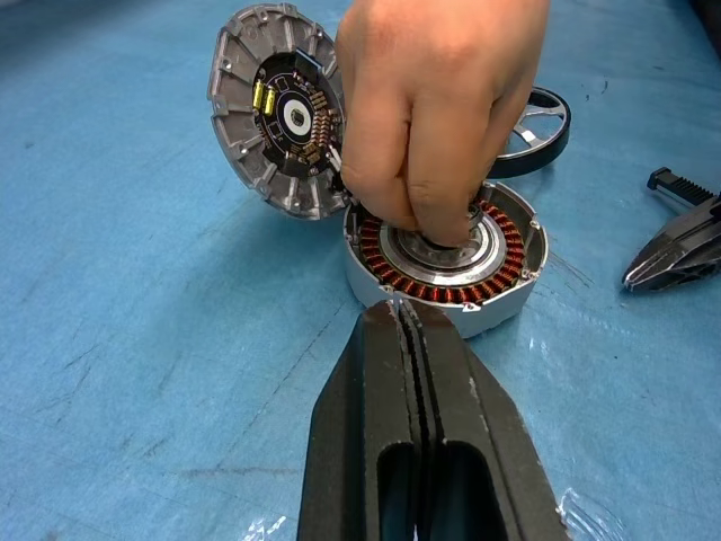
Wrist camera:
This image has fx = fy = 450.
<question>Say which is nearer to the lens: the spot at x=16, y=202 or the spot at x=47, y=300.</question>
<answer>The spot at x=47, y=300</answer>
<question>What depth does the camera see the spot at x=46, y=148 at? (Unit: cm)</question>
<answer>30.2cm</answer>
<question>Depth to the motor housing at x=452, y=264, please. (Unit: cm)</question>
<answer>21.0cm</answer>
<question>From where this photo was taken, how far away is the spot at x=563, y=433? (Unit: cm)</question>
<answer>19.3cm</answer>
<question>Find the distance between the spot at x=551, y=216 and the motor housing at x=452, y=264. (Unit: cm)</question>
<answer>11.0cm</answer>
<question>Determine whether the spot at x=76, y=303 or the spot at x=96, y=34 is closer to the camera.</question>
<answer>The spot at x=76, y=303</answer>
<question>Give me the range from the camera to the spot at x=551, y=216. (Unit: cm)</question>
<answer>28.1cm</answer>
